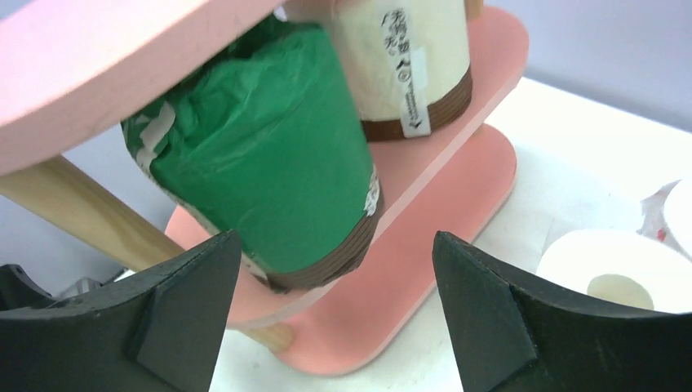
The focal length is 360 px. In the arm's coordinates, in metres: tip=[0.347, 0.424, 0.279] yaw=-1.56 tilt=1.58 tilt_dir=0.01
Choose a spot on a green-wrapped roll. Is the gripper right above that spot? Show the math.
Green-wrapped roll: at (246, 142)
Going straight down, the gripper lands at: (422, 384)
Gap right in the picture ~ -0.028 m
Gap up in the picture ~ 0.030 m
Picture right, in the arm's axes = (cos(yaw), sin(yaw)) = (cos(-1.56), sin(-1.56)) = (0.011, -1.000)
Picture up, in the arm's axes = (-sin(yaw), cos(yaw)) = (1.000, 0.011)
Move = gap right * picture right + gap up * picture up = -0.028 * (0.011, -1.000) + 0.030 * (1.000, 0.011) = (0.030, 0.028) m
Target = tip + move = (0.347, 0.424) + (0.030, 0.028) = (0.377, 0.452) m
Distance to move = sqrt(0.030**2 + 0.028**2) = 0.041 m
Lined up (within 0.02 m)? 0.041 >= 0.02, so no
